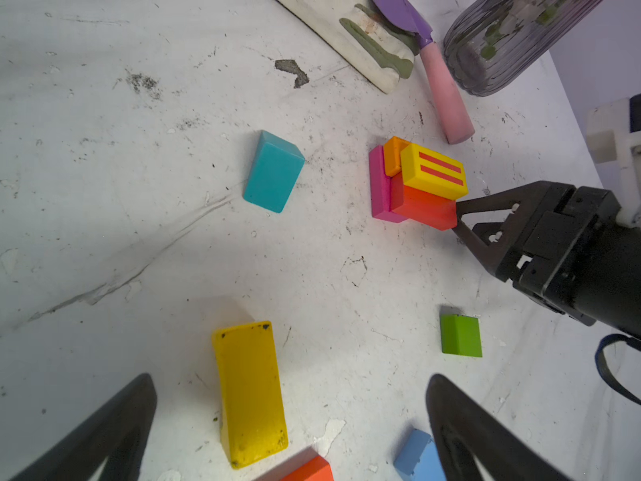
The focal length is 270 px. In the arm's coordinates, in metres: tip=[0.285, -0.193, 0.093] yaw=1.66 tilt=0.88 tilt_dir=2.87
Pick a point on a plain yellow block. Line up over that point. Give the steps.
Plain yellow block: at (248, 391)
Going straight down, the gripper lands at: (253, 378)
Gap right in the image ≈ -0.001 m
Gap up in the image ≈ -0.005 m
Image right, in the arm's axes = (cos(yaw), sin(yaw)) = (cos(1.66), sin(1.66)) = (-0.089, 0.996)
Image up, in the arm's axes = (-sin(yaw), cos(yaw)) = (-0.996, -0.089)
Move = gap right × image right + gap up × image up = -0.001 × (-0.089, 0.996) + (-0.005) × (-0.996, -0.089) = (0.005, -0.001) m
New position = tip + move = (0.285, -0.193) + (0.005, -0.001) = (0.290, -0.194) m
Length of the move = √(0.005² + (-0.001)²) = 0.005 m
Already lined up (within 0.02 m)? 0.005 < 0.02, so yes
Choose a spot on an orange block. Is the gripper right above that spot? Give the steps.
Orange block: at (393, 156)
Going straight down, the gripper lands at: (253, 378)
Gap right in the image ≈ 0.110 m
Gap up in the image ≈ 0.148 m
Image right, in the arm's axes = (cos(yaw), sin(yaw)) = (cos(1.66), sin(1.66)) = (-0.089, 0.996)
Image up, in the arm's axes = (-sin(yaw), cos(yaw)) = (-0.996, -0.089)
Move = gap right × image right + gap up × image up = 0.110 × (-0.089, 0.996) + 0.148 × (-0.996, -0.089) = (-0.157, 0.096) m
New position = tip + move = (0.285, -0.193) + (-0.157, 0.096) = (0.128, -0.097) m
Length of the move = √((-0.157)² + 0.096²) = 0.184 m
Lined up (within 0.02 m)? 0.184 ≥ 0.02, so no
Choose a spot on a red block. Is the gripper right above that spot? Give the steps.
Red block: at (424, 209)
Going straight down, the gripper lands at: (253, 378)
Gap right in the image ≈ 0.135 m
Gap up in the image ≈ 0.109 m
Image right, in the arm's axes = (cos(yaw), sin(yaw)) = (cos(1.66), sin(1.66)) = (-0.089, 0.996)
Image up, in the arm's axes = (-sin(yaw), cos(yaw)) = (-0.996, -0.089)
Move = gap right × image right + gap up × image up = 0.135 × (-0.089, 0.996) + 0.109 × (-0.996, -0.089) = (-0.121, 0.125) m
New position = tip + move = (0.285, -0.193) + (-0.121, 0.125) = (0.164, -0.068) m
Length of the move = √((-0.121)² + 0.125²) = 0.174 m
Lined up (within 0.02 m)? 0.174 ≥ 0.02, so no
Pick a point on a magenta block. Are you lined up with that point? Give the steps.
Magenta block: at (379, 187)
Going straight down, the gripper lands at: (253, 378)
Gap right in the image ≈ 0.108 m
Gap up in the image ≈ 0.130 m
Image right, in the arm's axes = (cos(yaw), sin(yaw)) = (cos(1.66), sin(1.66)) = (-0.089, 0.996)
Image up, in the arm's axes = (-sin(yaw), cos(yaw)) = (-0.996, -0.089)
Move = gap right × image right + gap up × image up = 0.108 × (-0.089, 0.996) + 0.130 × (-0.996, -0.089) = (-0.139, 0.096) m
New position = tip + move = (0.285, -0.193) + (-0.139, 0.096) = (0.146, -0.097) m
Length of the move = √((-0.139)² + 0.096²) = 0.169 m
Lined up (within 0.02 m)? 0.169 ≥ 0.02, so no
